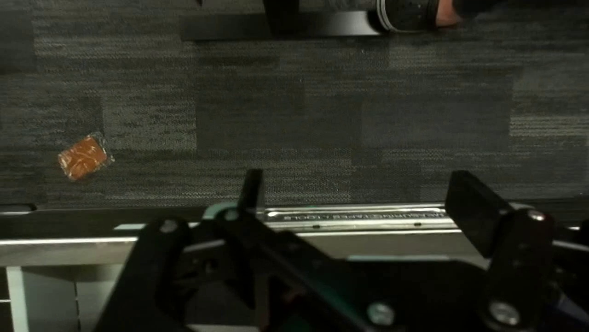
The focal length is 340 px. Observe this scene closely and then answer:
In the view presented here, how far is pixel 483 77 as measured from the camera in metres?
1.160

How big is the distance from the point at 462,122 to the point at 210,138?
34.73 inches

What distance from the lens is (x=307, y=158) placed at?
1.187m

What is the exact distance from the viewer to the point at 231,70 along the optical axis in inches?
46.13

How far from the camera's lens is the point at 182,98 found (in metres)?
1.181

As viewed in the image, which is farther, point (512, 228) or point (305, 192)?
point (305, 192)

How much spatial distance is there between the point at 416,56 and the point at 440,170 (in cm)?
40.5

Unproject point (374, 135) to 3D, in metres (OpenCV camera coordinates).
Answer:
(0.280, -0.110, 1.180)

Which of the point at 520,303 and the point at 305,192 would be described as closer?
the point at 520,303

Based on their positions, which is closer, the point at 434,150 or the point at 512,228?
the point at 512,228

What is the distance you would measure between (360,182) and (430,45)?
52.3 centimetres

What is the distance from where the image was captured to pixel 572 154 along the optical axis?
117.3 centimetres

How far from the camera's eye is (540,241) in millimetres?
95

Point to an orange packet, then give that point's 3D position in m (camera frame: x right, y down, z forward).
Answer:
(84, 157), at (-0.745, -0.036, 1.197)

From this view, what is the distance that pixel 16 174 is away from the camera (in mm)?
1204

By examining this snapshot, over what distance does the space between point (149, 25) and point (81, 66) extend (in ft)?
0.921

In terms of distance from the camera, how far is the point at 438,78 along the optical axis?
1.163 m

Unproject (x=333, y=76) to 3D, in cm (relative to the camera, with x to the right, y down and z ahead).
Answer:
(13.3, -31.4, 116.8)
